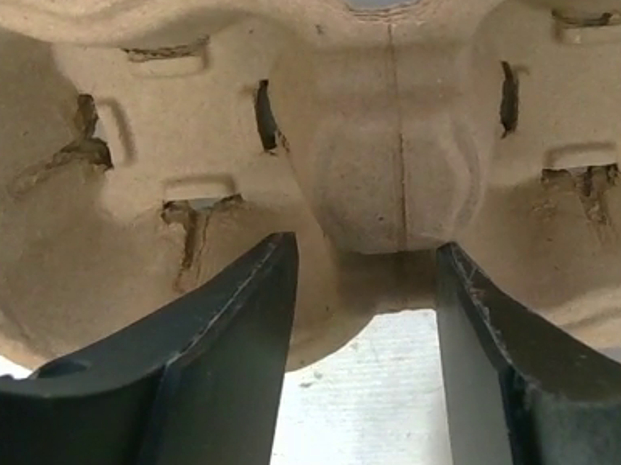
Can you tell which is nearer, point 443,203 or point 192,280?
point 443,203

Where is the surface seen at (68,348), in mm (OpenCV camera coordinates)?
(-56, 27, 158)

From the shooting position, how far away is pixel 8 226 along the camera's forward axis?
154 mm

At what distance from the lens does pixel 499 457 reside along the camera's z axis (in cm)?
6.2

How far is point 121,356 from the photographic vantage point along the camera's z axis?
0.271 ft

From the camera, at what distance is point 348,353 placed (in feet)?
0.75

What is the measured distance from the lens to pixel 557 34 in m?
0.14

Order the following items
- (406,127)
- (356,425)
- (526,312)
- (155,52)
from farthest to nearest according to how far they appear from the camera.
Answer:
(356,425) → (155,52) → (406,127) → (526,312)

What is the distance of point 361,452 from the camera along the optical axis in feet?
0.85

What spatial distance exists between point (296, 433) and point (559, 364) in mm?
192

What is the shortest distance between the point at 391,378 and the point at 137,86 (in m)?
0.14

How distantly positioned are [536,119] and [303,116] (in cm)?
6.3

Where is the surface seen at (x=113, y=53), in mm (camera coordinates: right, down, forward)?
(-46, -42, 152)

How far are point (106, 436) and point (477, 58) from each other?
0.10 meters

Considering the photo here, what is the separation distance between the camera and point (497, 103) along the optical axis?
0.14m

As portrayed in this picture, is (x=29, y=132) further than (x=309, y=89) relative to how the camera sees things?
Yes

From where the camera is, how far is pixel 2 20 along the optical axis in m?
0.12

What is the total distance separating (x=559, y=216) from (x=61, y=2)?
124mm

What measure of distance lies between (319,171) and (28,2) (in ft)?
0.20

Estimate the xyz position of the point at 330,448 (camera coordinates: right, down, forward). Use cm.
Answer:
(0.9, 8.5, 25.9)

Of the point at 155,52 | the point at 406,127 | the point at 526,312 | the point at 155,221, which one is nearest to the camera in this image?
the point at 526,312

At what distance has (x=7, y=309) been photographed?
0.507 ft

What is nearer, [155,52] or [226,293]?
[226,293]
